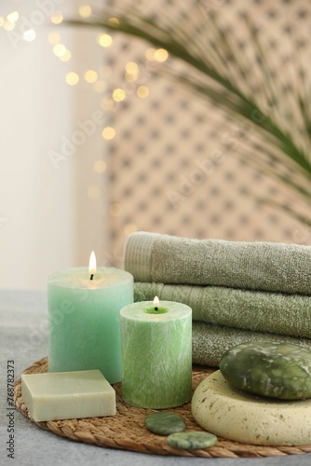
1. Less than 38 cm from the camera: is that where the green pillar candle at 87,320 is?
No
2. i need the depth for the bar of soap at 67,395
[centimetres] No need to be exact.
86 cm
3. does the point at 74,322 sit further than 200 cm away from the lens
No
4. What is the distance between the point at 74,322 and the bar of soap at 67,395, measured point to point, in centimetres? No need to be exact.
9 cm
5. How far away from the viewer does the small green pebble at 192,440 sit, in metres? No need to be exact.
0.81 m
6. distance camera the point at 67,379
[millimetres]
886 mm
